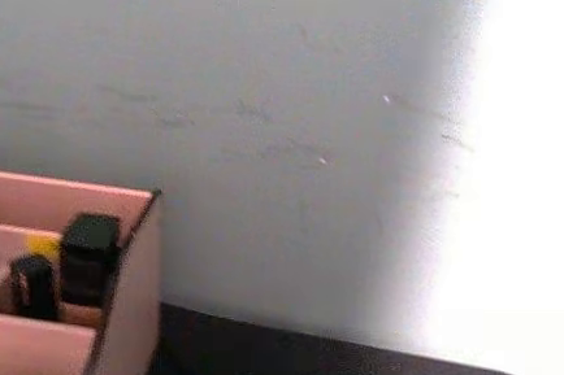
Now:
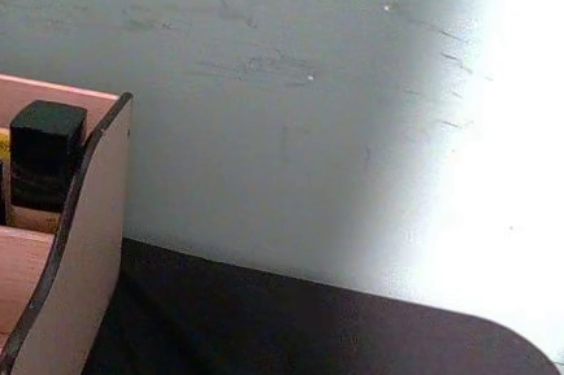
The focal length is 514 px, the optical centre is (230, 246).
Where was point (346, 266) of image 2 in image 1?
[365, 324]
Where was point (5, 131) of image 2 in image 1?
[56, 235]
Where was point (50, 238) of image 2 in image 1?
[93, 332]
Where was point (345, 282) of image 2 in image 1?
[364, 339]
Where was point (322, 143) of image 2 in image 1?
[337, 216]
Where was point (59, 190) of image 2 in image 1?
[100, 287]
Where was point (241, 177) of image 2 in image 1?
[264, 247]
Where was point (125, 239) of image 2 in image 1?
[164, 306]
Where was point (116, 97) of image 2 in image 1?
[147, 195]
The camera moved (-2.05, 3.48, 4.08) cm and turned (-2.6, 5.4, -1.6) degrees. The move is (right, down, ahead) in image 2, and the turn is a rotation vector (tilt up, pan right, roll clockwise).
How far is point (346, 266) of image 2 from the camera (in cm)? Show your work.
In image 1: (365, 324)
Lens distortion: small
With the camera's turn undone = (365, 324) rotated by (2.6, -5.4, 1.6) degrees = (312, 302)
Parallax in y = 302 - 266 = 36 px
Pixels from centre = 302 - 246 = 56 px
Depth = (focal length * move down - pixels from centre * move ahead) / parallax = (514 * 3.48 - 56 * 4.08) / 36 = (1788.72 - 228.48) / 36 = 1560.24 / 36 = 43.3 cm
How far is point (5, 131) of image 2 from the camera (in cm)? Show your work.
In image 1: (56, 235)
Lens distortion: small
With the camera's turn undone = (56, 235) rotated by (2.6, -5.4, 1.6) degrees = (0, 205)
Parallax in y = 205 - 131 = 74 px
Pixels from centre = 205 - 246 = -41 px
Depth = (focal length * move down - pixels from centre * move ahead) / parallax = (514 * 3.48 - (-41) * 4.08) / 74 = (1788.72 - (-167.28)) / 74 = 1956 / 74 = 26.4 cm
